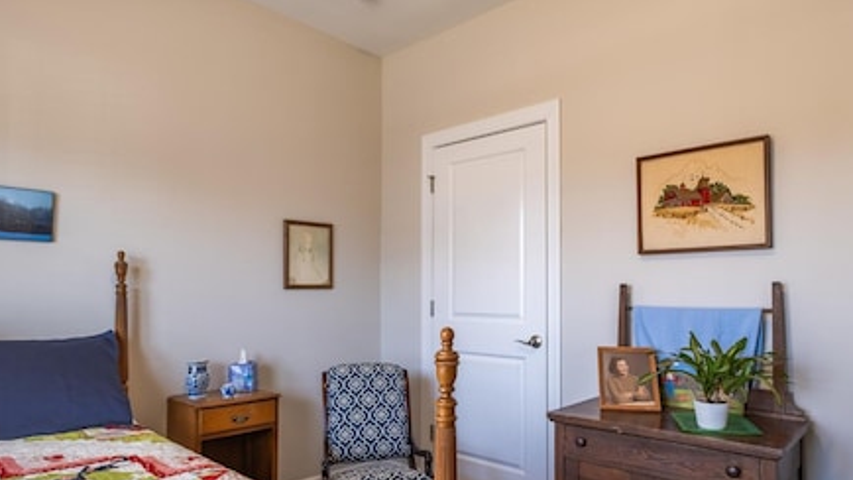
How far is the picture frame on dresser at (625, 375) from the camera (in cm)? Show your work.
Edge pixels: (629, 346), (629, 411)
Real span ≈ 27.6 cm
Span in pixels = 411 - 346 = 65 px
Focal length ≈ 540 px
Distance from the camera = focal length × real span / span in pixels = 540 × 27.6 / 65 = 229.3 cm
